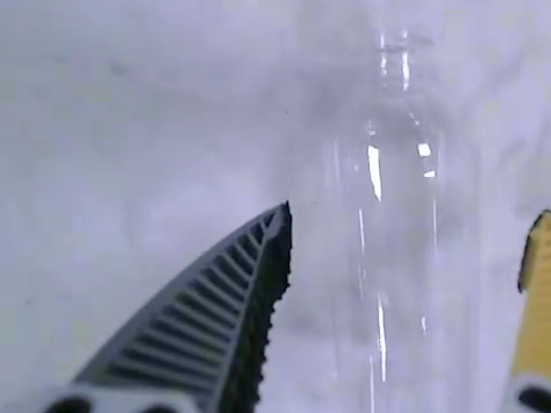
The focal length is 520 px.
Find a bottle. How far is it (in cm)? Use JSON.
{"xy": [403, 249], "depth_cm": 16.7}
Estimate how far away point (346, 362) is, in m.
0.18
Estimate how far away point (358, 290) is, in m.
0.17
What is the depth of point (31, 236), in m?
0.17
